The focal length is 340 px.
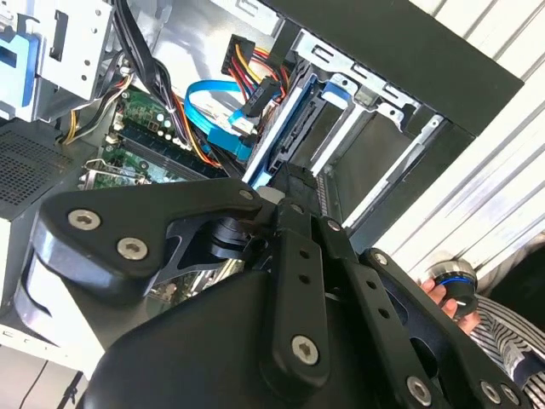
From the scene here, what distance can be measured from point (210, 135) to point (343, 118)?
3.49 inches

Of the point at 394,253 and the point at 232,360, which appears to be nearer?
the point at 232,360

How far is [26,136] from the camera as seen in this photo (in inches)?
14.38

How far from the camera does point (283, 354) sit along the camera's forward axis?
0.063m

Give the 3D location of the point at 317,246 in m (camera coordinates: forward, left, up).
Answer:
(0.103, -0.014, -0.014)

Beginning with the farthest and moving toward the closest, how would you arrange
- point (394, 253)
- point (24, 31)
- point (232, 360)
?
point (394, 253), point (24, 31), point (232, 360)

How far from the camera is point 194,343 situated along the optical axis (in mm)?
65

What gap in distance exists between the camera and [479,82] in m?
0.182

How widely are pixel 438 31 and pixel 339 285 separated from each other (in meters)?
0.145

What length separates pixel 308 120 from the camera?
0.222 m

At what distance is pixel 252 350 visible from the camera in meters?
0.069

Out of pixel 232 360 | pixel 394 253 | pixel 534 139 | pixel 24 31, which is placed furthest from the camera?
pixel 394 253

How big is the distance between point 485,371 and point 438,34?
15.8 cm

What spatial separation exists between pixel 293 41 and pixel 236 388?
17.3 cm

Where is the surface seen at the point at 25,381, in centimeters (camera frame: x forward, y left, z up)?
(132.8, 97.7, -71.4)

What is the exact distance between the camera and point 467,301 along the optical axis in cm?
44.4

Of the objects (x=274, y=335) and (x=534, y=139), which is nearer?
(x=274, y=335)

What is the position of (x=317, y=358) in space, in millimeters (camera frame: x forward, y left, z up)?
(66, -9, -31)

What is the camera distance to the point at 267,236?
4.57 inches

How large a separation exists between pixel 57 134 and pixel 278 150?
0.300m

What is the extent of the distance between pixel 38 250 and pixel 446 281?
49.3 cm

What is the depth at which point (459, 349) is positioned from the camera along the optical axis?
0.092 metres

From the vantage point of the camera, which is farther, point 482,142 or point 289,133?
point 482,142
